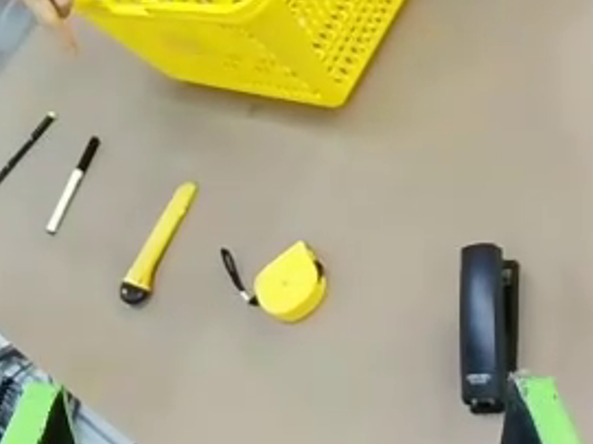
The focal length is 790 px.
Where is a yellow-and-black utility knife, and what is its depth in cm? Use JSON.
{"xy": [138, 278], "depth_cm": 78.1}
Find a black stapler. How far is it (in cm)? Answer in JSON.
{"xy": [489, 283], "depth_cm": 53.4}
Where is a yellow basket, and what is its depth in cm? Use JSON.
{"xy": [281, 5], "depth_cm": 65.7}
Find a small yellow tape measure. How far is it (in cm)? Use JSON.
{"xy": [289, 285], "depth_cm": 66.6}
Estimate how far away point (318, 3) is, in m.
0.702
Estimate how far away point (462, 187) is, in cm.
65.8
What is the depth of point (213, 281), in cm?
74.7
